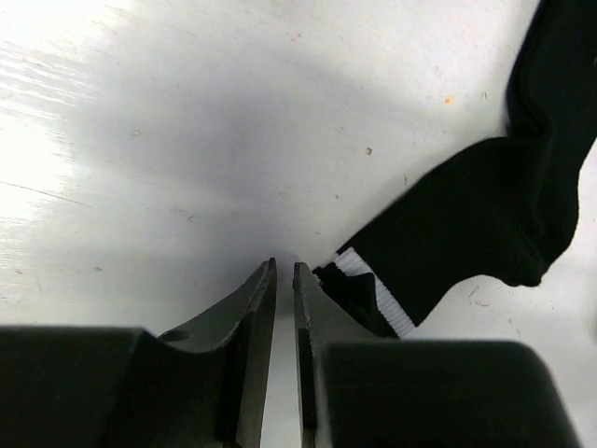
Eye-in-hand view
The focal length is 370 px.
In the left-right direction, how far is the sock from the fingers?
Right by 10 cm
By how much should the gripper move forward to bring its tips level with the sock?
4 cm
